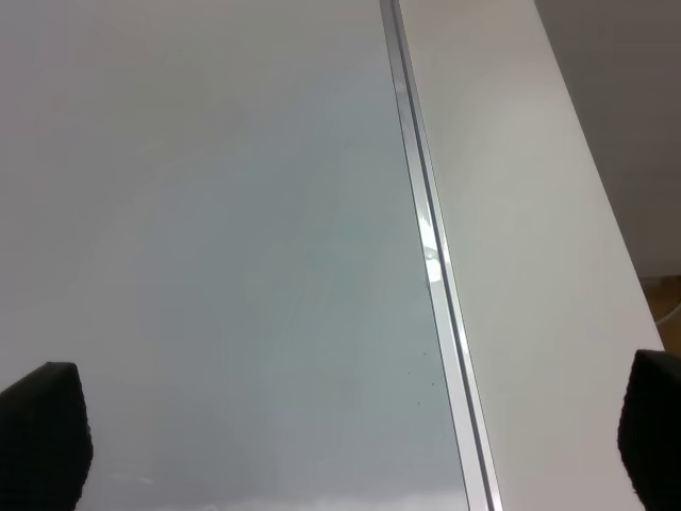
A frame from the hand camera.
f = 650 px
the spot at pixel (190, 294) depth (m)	0.436
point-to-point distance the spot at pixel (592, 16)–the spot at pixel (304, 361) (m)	0.633
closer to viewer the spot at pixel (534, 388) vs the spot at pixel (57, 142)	spot at pixel (534, 388)
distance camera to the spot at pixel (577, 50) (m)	0.858
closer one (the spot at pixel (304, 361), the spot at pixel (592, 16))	spot at pixel (304, 361)
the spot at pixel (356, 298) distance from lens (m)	0.446
